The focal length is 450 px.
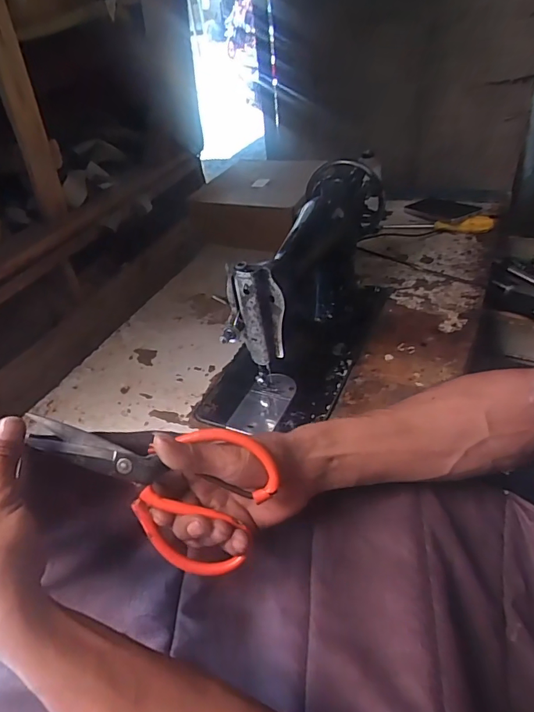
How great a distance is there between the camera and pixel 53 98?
891 mm

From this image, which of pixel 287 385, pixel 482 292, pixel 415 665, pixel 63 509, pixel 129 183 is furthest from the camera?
pixel 129 183

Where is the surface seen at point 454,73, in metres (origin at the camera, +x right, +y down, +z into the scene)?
(0.440, -0.662, 1.056)

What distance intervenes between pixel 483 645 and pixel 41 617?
35.1cm

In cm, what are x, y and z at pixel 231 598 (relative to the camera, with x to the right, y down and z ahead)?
(-3.1, 21.0, 39.1)

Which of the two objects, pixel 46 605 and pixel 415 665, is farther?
pixel 415 665

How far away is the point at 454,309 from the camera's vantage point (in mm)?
723

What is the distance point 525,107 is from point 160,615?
3.928ft

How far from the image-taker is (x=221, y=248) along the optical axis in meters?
0.99

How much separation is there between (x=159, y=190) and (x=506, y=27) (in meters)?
0.81

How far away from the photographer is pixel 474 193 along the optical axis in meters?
1.02

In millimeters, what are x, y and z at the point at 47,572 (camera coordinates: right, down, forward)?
(-189, 186, 388)

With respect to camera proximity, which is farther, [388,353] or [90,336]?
[90,336]

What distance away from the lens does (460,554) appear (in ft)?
1.35

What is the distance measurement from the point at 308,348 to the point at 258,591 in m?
0.38

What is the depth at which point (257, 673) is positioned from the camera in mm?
360

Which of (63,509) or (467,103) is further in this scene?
(467,103)

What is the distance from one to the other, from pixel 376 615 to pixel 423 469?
0.413 feet

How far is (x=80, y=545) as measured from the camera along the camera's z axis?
0.39 metres

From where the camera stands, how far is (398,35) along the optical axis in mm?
994

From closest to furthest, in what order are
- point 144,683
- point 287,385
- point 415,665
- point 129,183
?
point 144,683 < point 415,665 < point 287,385 < point 129,183

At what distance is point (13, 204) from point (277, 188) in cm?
52.5

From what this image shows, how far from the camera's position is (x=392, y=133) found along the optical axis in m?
1.16
